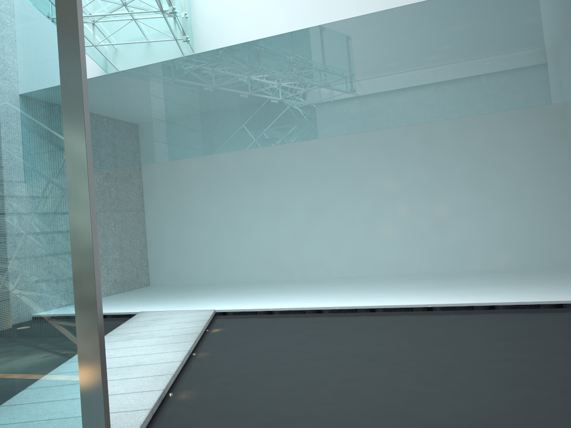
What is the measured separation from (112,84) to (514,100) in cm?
411

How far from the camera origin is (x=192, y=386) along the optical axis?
2.76 metres

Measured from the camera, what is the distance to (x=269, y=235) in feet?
23.9

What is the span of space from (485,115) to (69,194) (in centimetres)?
571

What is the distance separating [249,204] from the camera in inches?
292

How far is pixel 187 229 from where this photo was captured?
7776 mm

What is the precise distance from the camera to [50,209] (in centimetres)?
180

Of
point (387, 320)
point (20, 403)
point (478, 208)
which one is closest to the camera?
point (20, 403)

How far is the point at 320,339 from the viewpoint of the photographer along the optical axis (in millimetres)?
3608

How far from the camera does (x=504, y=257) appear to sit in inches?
243

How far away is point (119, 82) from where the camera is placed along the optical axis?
5477mm

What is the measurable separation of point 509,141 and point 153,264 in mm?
5545

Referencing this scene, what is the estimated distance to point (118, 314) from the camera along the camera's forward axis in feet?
17.7

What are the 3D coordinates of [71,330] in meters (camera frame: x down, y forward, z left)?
(0.47, 1.75, 0.76)

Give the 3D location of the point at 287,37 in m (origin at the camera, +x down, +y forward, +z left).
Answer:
(-1.55, 4.79, -0.02)

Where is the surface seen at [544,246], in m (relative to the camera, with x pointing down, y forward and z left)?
(0.60, 6.03, -3.16)

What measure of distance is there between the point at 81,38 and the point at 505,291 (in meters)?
4.18

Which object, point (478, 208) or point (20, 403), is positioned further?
point (478, 208)

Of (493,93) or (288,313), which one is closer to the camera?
(493,93)

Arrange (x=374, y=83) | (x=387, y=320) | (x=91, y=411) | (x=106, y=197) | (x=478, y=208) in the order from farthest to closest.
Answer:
(x=106, y=197), (x=478, y=208), (x=374, y=83), (x=387, y=320), (x=91, y=411)

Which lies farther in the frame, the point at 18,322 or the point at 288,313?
the point at 288,313

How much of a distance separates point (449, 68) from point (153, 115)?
120 inches

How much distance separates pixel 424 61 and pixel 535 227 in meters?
2.98
